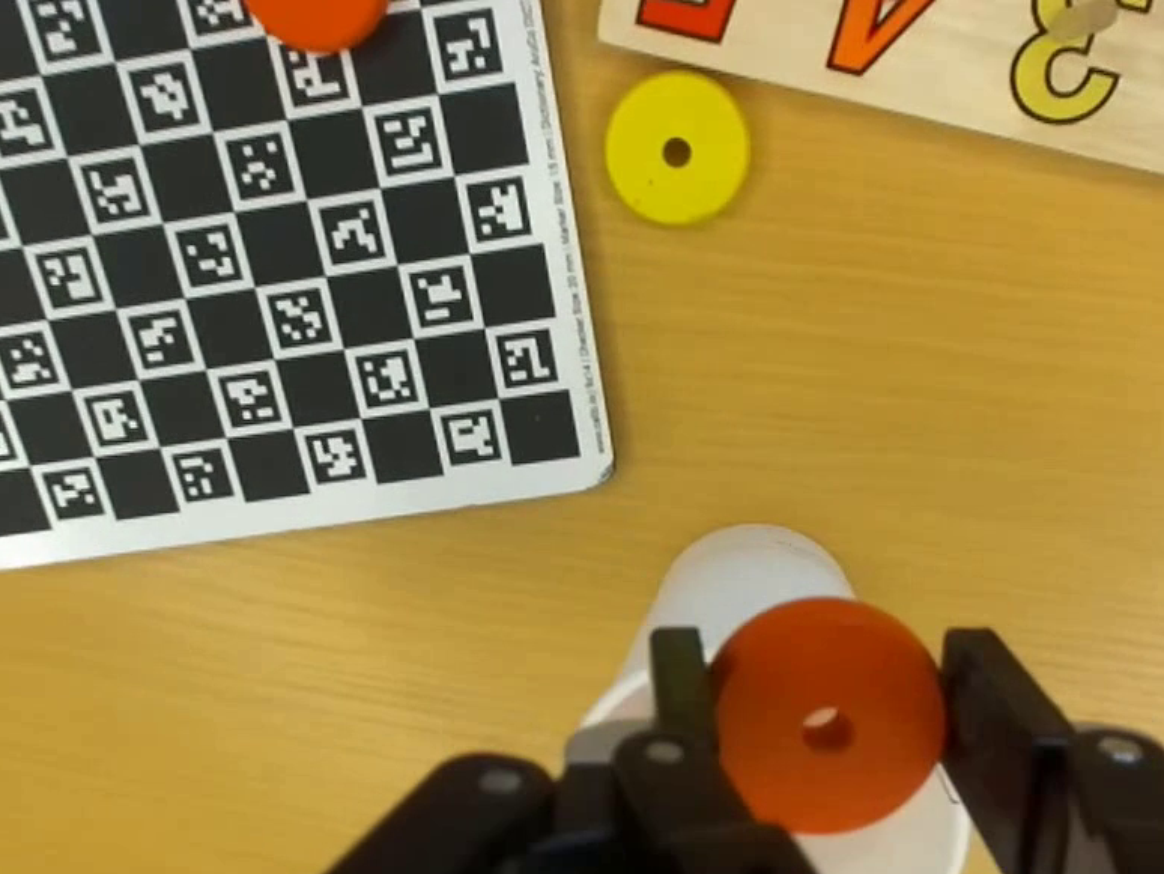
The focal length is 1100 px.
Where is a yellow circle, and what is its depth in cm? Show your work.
Location: (679, 133)
Opposite edges: (678, 71), (678, 224)
Size in pixels = 224 − 71 = 153 px
Real size ≈ 3.6 cm
Depth = focal length × real size ÷ size in pixels = 1100 × 3.6 ÷ 153 = 25.9 cm
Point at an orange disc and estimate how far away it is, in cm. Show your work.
Location: (820, 671)
Opposite edges: (818, 599), (843, 831)
Size in pixels = √((843 − 818)² + (831 − 599)²) = 233 px
Real size ≈ 3.5 cm
Depth = focal length × real size ÷ size in pixels = 1100 × 3.5 ÷ 233 = 16.5 cm
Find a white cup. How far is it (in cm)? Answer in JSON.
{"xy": [886, 867], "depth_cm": 24.6}
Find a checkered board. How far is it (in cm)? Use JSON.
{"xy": [211, 253], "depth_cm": 29.7}
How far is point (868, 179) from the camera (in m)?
0.286
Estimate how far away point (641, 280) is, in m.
0.302
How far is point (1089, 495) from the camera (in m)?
0.312
